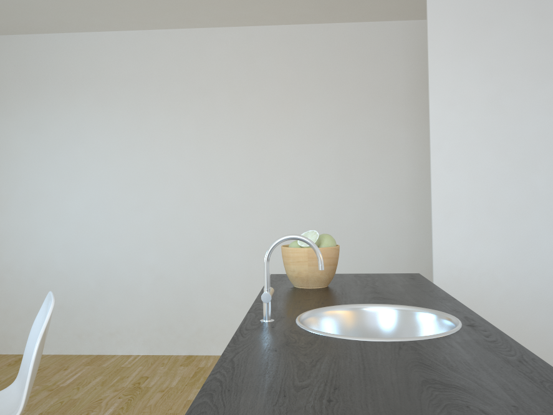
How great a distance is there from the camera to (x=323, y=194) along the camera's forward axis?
449cm

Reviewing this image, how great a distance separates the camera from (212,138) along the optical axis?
4.55 m

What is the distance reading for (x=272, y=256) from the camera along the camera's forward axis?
453 cm

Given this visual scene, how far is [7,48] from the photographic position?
4.67 metres

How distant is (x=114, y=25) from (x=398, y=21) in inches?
91.3

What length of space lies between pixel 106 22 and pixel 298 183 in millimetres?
2014

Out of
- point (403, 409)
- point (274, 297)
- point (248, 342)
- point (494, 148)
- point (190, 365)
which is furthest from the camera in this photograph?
point (190, 365)

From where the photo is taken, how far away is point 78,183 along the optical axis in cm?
464

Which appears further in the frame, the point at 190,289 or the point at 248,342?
the point at 190,289

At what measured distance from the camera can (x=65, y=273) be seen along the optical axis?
4.65 m

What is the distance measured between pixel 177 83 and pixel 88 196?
1205 mm

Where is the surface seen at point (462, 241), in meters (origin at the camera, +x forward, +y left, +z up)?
(3.09, -1.04, -0.19)

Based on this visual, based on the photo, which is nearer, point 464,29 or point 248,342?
point 248,342

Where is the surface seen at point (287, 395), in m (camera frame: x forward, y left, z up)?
(0.86, -0.02, -0.29)

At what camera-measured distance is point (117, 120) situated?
4604mm

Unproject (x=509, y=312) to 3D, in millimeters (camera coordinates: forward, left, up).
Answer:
(3073, -1287, -577)

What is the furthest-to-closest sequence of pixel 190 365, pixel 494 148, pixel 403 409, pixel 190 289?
pixel 190 289, pixel 190 365, pixel 494 148, pixel 403 409

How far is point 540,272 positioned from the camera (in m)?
3.06

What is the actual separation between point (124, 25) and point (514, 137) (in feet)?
10.2

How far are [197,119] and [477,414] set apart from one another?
4022 millimetres

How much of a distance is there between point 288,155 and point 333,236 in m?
0.76

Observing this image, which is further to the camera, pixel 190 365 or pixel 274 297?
pixel 190 365

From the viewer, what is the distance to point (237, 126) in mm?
4534
